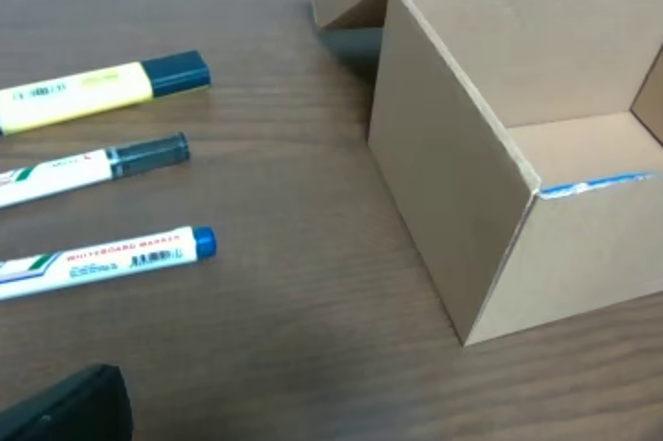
Q1. How long is a straight line from the fingertips to the yellow highlighter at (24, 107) (centimetres)? Return JSON.
A1. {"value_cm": 28.7}

Q2. Say whether the box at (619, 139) is left of the gripper. Return JSON.
A2. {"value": false}

Q3. What's the distance to the box from the camera position (centimetres)? Return JSON.
A3. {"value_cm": 37.8}

